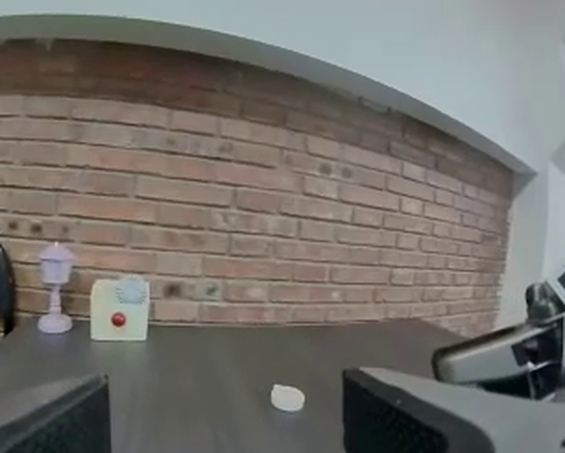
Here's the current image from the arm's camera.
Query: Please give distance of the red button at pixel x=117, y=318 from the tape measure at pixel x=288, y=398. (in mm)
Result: ~350 millimetres
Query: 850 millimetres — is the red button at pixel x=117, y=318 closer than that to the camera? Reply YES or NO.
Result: YES
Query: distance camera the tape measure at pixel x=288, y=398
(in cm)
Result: That's 38.3 centimetres.
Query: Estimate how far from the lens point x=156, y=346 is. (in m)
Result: The camera is 0.491 metres from point x=156, y=346.
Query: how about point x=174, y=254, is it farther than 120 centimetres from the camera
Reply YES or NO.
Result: NO
